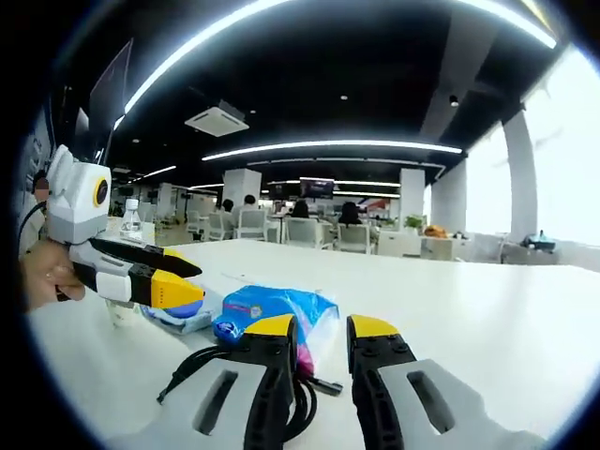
What's nearer the camera in this picture, pixel (407, 237) or pixel (203, 157)?

Pixel (407, 237).

Need the closer of pixel (254, 142) and pixel (419, 252) to the camera.

Pixel (419, 252).

How far off is pixel (409, 179) from whoever took this picture (feet)?

Around 15.4 feet.

Work out how far pixel (453, 250) is from the camera's viewpoint. Answer in feet.

Around 8.1 feet.

